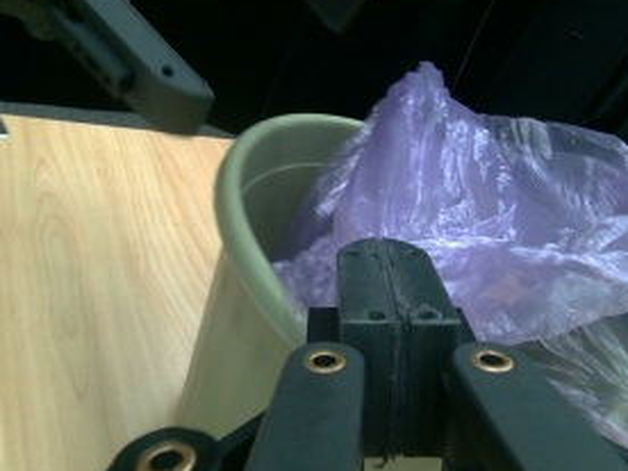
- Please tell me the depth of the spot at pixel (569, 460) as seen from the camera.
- Maybe 0.051 m.
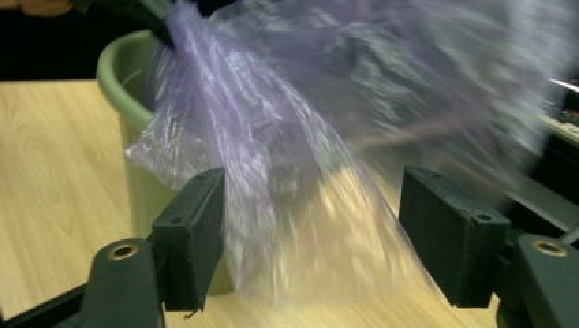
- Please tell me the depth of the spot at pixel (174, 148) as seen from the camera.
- Maybe 0.164 m.
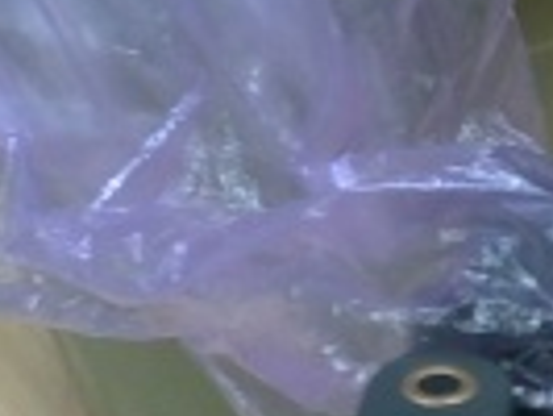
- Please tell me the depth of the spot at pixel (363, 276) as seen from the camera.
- Maybe 0.092 m.
